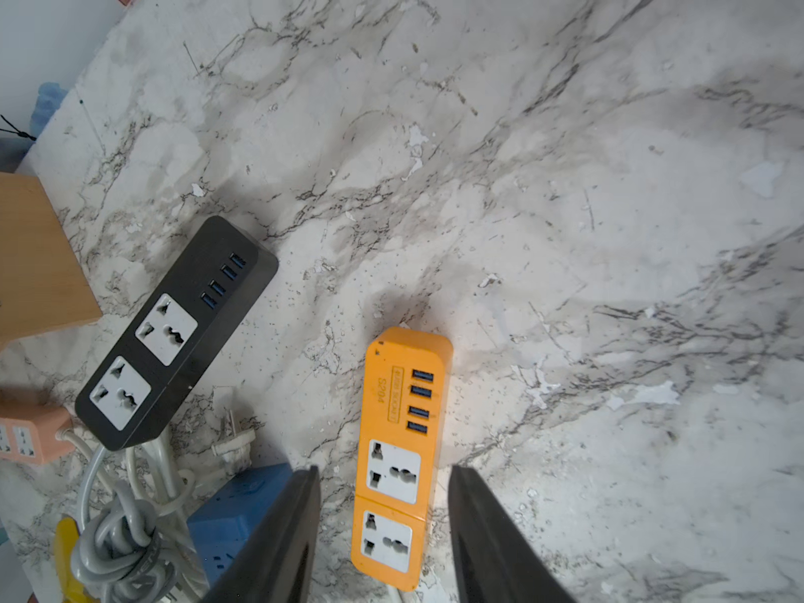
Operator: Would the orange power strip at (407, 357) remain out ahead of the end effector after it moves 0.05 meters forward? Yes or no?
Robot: yes
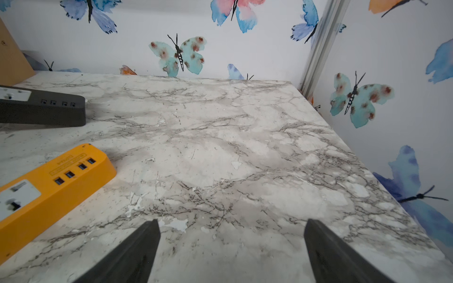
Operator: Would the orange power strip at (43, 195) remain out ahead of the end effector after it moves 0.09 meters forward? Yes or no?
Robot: no
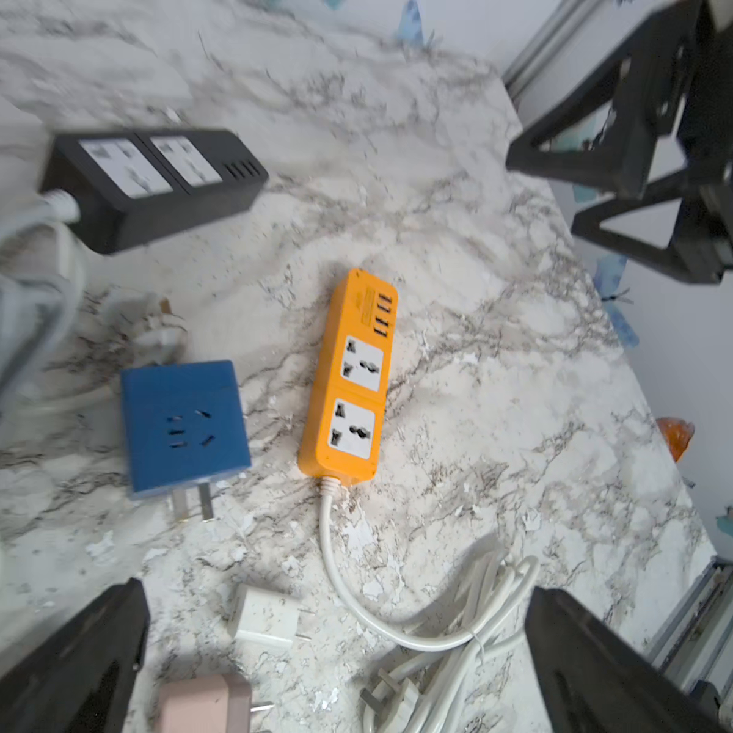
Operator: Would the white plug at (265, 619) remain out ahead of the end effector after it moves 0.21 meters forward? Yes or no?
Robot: no
